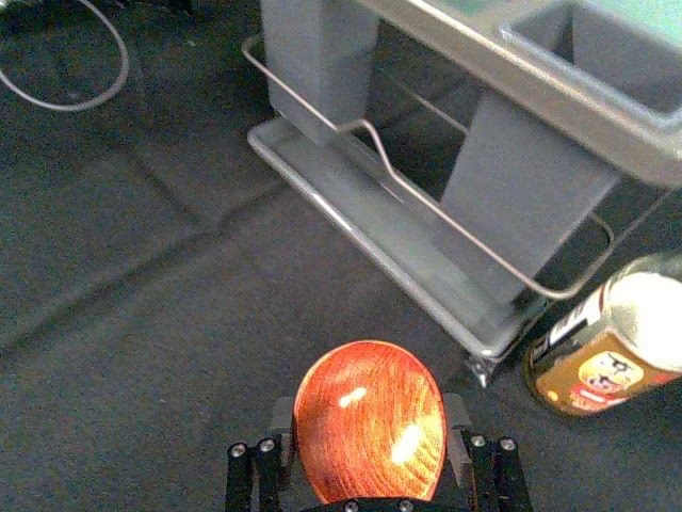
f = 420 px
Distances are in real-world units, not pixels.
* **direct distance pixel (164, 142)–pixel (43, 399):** 0.195 m.
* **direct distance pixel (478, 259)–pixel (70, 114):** 0.332 m.
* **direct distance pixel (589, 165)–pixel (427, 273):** 0.135 m.
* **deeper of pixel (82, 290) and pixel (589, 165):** Pixel (82, 290).
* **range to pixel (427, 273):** 0.268 m.
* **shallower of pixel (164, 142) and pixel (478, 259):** Pixel (478, 259).
